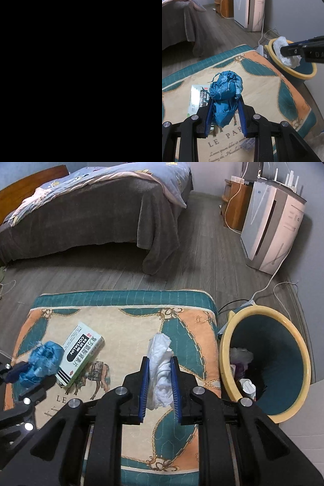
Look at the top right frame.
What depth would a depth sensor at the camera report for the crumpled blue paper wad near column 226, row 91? 10.0 centimetres.
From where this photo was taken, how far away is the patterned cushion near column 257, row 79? 30.8 centimetres.
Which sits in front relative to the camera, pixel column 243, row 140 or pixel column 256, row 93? Pixel column 243, row 140.
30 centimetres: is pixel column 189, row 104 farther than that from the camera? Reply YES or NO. NO.
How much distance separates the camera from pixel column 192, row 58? 67.2 centimetres.
